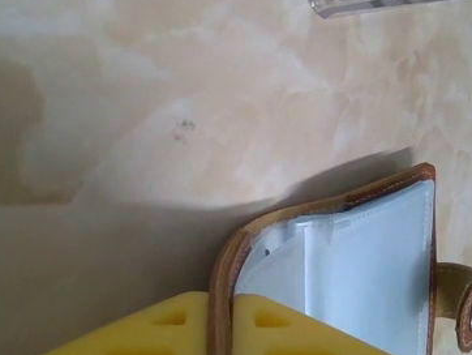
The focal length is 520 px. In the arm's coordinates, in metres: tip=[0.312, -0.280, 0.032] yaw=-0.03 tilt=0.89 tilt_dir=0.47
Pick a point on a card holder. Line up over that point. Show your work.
Card holder: at (355, 266)
Spot straight below the gripper: (154, 294)
Offset right in the image ≈ 0.072 m
Offset up in the image ≈ -0.010 m (measured parallel to the ground, though from here the point appears above the landing spot)
Image right, in the arm's axes = (cos(yaw), sin(yaw)) = (cos(-0.03), sin(-0.03)) = (1.000, -0.030)
Image up, in the arm's axes = (-sin(yaw), cos(yaw)) = (0.030, 1.000)
Move = offset right × image right + offset up × image up = 0.072 × (1.000, -0.030) + (-0.010) × (0.030, 1.000) = (0.072, -0.012) m
New position = tip + move = (0.312, -0.280) + (0.072, -0.012) = (0.384, -0.292) m
Length of the move = √(0.072² + (-0.012)²) = 0.073 m
Lined up before moving (within 0.02 m)? 0.073 ≥ 0.02, so no
